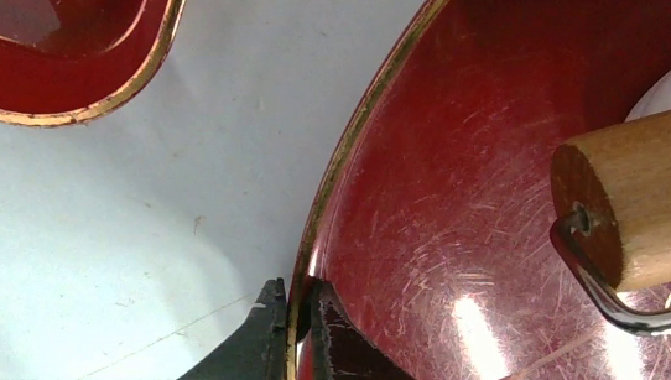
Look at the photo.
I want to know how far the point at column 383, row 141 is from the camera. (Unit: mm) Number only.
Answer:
130
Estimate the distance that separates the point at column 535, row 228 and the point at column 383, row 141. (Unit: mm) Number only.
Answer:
51
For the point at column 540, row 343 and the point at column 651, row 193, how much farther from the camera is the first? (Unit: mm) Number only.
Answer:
77
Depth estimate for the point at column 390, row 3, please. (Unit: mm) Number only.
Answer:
120
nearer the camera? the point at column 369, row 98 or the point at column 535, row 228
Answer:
point at column 369, row 98
